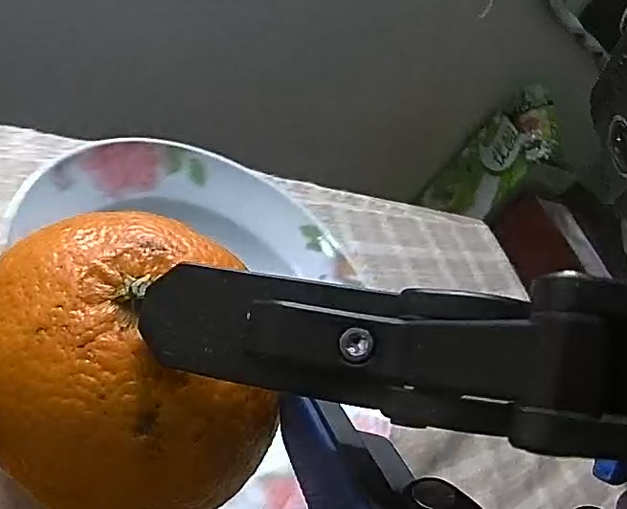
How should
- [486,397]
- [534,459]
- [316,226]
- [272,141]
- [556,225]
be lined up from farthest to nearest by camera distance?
1. [556,225]
2. [272,141]
3. [534,459]
4. [316,226]
5. [486,397]

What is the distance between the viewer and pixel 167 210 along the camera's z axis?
0.887 ft

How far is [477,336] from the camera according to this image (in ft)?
0.25

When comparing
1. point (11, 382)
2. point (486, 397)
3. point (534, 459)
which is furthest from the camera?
point (534, 459)

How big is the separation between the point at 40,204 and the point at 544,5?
0.83 meters

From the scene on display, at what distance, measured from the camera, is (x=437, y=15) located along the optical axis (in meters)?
0.73

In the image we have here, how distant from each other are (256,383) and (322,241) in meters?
0.21

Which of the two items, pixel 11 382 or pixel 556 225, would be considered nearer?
pixel 11 382

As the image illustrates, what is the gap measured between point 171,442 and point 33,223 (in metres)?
0.13

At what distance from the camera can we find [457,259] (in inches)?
18.42

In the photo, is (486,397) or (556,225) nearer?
(486,397)

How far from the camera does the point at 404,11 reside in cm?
69.6

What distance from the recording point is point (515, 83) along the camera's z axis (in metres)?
0.92

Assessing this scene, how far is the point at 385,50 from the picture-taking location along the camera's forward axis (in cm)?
73.9

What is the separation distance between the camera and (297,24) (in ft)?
2.12

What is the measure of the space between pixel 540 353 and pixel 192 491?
0.243ft

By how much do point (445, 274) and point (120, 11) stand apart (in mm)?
396

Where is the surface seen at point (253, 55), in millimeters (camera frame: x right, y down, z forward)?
(-63, -229, 657)

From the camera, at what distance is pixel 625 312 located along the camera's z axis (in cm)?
6.1

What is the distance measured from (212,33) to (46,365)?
573 mm

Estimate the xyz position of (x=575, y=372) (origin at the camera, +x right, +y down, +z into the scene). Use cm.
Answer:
(3.1, 1.3, 6.3)

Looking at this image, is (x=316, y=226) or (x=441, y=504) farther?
(x=316, y=226)

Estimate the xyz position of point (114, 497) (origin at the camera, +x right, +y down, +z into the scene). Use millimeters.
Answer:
(-36, 48, 102)
